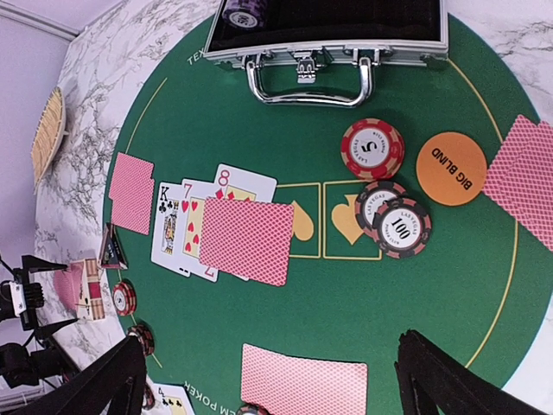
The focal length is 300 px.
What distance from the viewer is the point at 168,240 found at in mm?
296

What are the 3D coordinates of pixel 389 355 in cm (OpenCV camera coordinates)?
(8.5, 10.7, 18.2)

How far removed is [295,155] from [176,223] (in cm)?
14.1

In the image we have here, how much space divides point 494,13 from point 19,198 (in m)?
0.900

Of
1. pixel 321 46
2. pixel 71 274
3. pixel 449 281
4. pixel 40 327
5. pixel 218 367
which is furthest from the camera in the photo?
pixel 71 274

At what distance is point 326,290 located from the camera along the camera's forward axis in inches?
8.29

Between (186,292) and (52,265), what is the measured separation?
30.7cm

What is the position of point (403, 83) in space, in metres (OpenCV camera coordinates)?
(0.098, -0.089, 0.190)

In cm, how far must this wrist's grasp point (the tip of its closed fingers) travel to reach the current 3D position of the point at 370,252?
12.5

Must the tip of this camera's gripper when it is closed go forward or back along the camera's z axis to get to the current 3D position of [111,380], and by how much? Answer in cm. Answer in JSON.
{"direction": "back", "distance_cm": 2.4}

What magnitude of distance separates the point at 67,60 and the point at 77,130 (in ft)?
0.908

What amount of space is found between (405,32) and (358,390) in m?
0.255

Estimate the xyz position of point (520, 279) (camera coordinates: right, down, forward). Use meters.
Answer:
(0.163, 0.048, 0.142)

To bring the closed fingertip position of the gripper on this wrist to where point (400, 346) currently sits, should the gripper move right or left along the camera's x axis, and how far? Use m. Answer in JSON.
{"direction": "right", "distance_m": 0.047}

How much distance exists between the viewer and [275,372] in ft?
0.741

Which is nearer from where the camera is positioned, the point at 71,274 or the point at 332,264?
the point at 332,264

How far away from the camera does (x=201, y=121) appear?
0.933 ft

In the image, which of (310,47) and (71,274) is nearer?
(310,47)

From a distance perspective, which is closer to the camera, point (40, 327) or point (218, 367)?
point (218, 367)

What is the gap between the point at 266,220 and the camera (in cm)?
23.9

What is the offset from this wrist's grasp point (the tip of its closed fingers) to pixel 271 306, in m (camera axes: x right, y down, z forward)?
(0.001, 0.030, 0.139)

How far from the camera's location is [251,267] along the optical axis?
0.243 m

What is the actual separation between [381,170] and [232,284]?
0.156 m

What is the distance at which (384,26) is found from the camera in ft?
0.532

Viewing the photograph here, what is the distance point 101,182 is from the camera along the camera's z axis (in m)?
0.385

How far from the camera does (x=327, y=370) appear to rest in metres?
0.203

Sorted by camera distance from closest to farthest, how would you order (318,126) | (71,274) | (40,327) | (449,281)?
1. (449,281)
2. (318,126)
3. (40,327)
4. (71,274)
